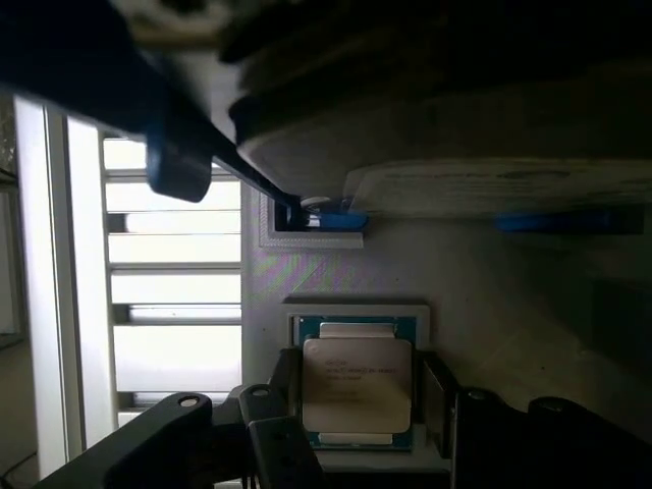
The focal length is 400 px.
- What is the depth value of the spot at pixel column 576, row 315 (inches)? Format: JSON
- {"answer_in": 6.4}
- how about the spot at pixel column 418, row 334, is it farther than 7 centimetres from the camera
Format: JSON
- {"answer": true}
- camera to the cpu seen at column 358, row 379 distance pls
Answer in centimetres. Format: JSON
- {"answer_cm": 15.1}
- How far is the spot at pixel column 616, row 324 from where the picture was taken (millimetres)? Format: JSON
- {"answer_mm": 149}
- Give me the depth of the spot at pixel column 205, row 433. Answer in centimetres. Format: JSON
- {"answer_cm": 9.5}
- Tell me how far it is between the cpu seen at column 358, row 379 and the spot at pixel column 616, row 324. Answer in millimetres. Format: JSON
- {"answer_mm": 100}
